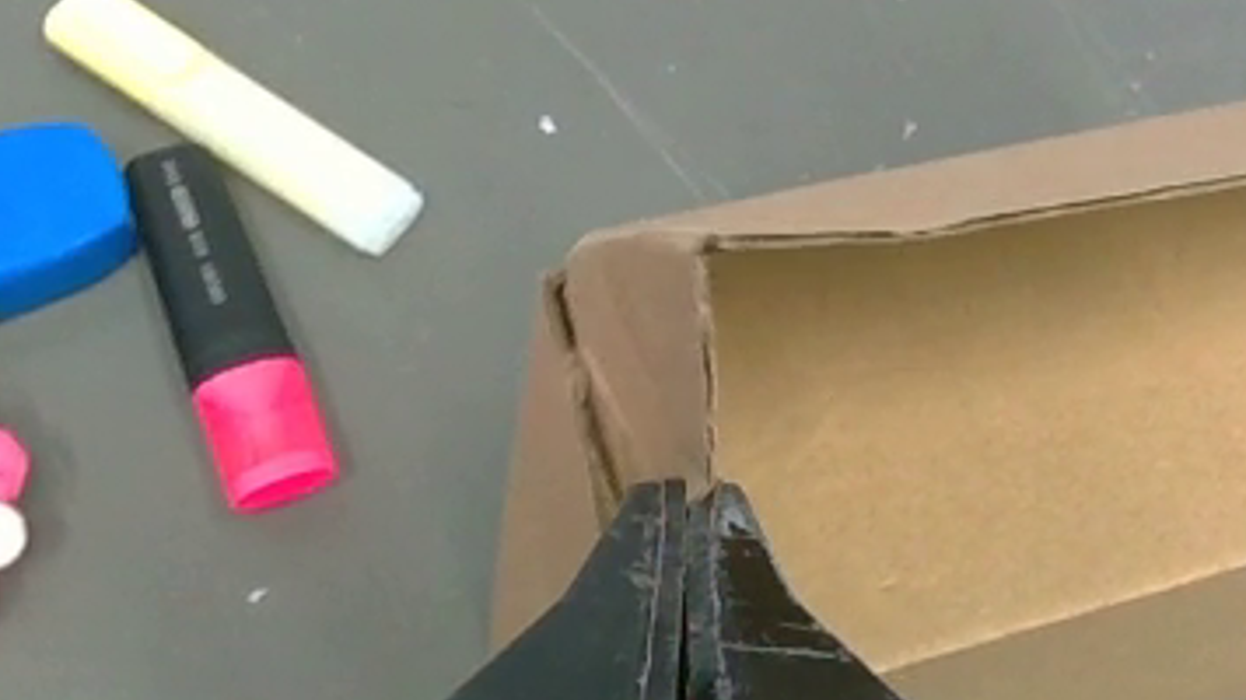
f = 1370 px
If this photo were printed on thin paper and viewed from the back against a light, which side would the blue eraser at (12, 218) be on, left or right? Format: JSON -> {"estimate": "right"}
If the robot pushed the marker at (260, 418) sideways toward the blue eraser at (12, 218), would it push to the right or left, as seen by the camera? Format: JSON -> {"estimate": "left"}
